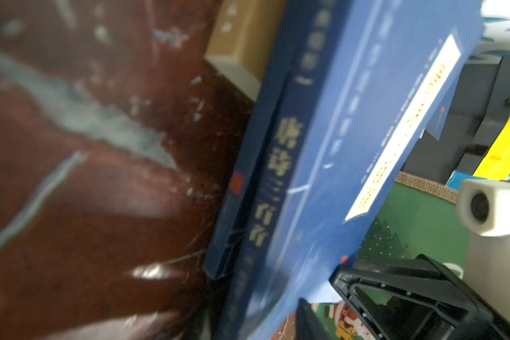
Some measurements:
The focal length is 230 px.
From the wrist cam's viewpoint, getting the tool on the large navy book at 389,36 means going up.
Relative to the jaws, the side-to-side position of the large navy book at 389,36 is 3.4cm right.
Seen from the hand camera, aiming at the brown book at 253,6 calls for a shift up.
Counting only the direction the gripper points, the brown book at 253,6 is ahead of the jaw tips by 0.7cm.
